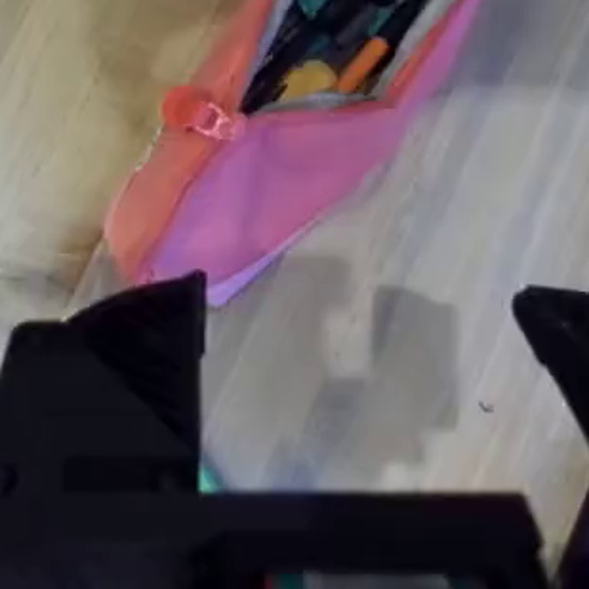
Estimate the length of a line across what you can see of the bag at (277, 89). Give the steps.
Physical size ≈ 9.3 cm
Endpoints: (217, 44), (378, 166)
Size in the image = √((378 - 217)² + (166 - 44)²) = 202 px
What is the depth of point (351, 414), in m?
0.361
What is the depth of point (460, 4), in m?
0.308
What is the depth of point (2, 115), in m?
0.370
